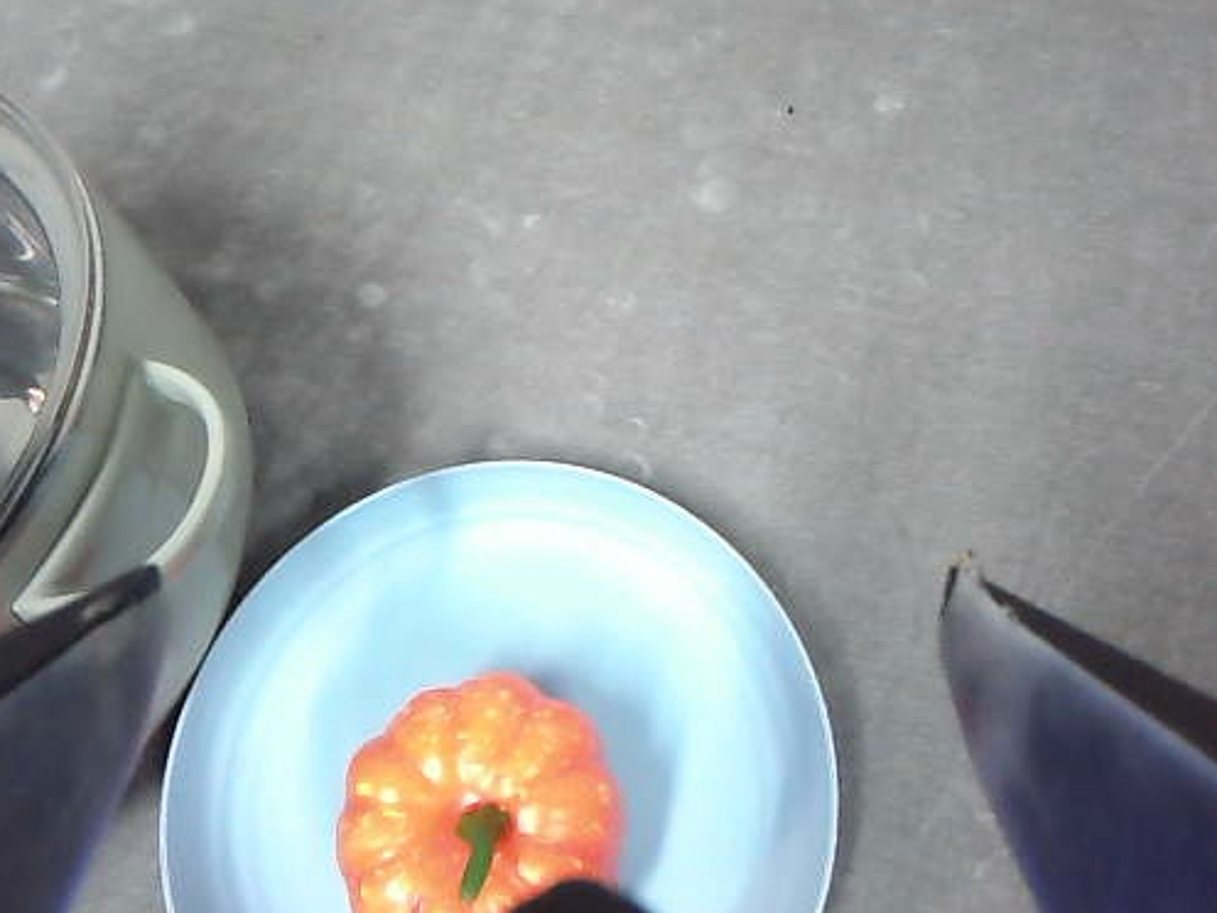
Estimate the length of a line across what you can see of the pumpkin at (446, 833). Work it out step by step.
Actual size: about 7.6 cm
Endpoints: (352, 900), (595, 730)
Size in the image = sqrt((595 - 352)^2 + (900 - 730)^2) = 297 px
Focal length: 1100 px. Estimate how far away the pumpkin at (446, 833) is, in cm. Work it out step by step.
Distance from the camera = focal length * actual size / size in the image = 1100 * 7.6 / 297 = 28.1 cm
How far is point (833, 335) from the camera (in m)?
0.417
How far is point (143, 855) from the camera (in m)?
0.349
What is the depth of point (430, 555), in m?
0.380
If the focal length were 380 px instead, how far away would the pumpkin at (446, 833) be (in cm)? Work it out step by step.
Distance from the camera = focal length * actual size / size in the image = 380 * 7.6 / 297 = 9.7 cm
